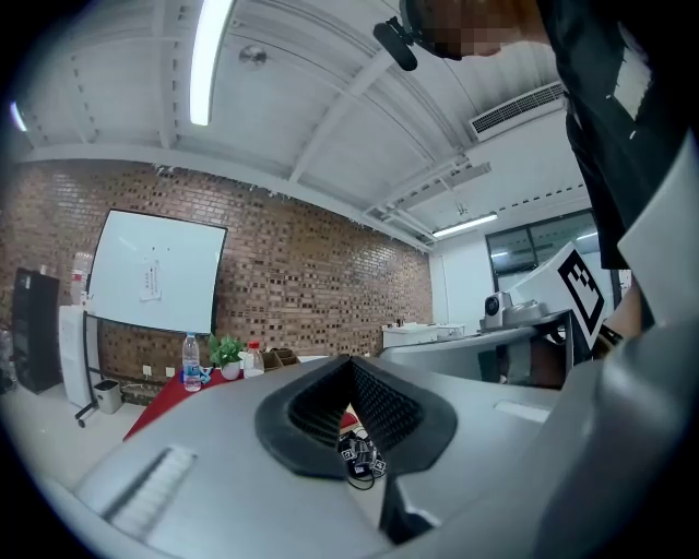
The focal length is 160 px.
Depth to the bottle at pixel (x=252, y=357), please. Tell me briefly.
Answer:
The camera sees the bottle at pixel (x=252, y=357) at a depth of 0.44 metres.
In three-dimensional space, how far apart are the bottle at pixel (x=252, y=357) and the spot at (x=365, y=150)? Tell me briefly.
Answer:
Straight-line distance, the bottle at pixel (x=252, y=357) to the spot at (x=365, y=150): 2.30 metres.
5 metres: is the spot at (x=329, y=330) farther than that from the camera?
Answer:
Nope.
Answer this for the image: the spot at (x=365, y=150) closer to the camera than the spot at (x=486, y=263)?
Answer:
Yep.
How far away from the viewer does the spot at (x=465, y=277) sit? Tell me briefly.
Answer:
The distance between the lens and the spot at (x=465, y=277) is 3.27 metres.
Between the spot at (x=247, y=366) and the spot at (x=307, y=276), what's the distance? Tell me briefly.
Answer:
The distance separating the spot at (x=247, y=366) and the spot at (x=307, y=276) is roughly 1.57 metres.
Depth ordering question: the spot at (x=307, y=276) in front of the spot at (x=247, y=366) relative to the camera?
Answer:
Nope.
distance from the spot at (x=486, y=263) to the spot at (x=406, y=326)? Tell me briefly.
Answer:
Between the spot at (x=486, y=263) and the spot at (x=406, y=326), the distance is 2.34 metres.
